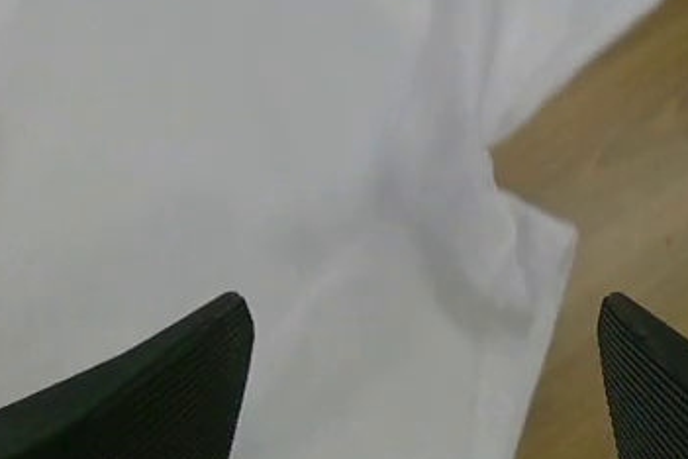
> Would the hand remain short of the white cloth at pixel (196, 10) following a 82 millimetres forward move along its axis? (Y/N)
Y
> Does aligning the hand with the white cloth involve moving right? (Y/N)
N
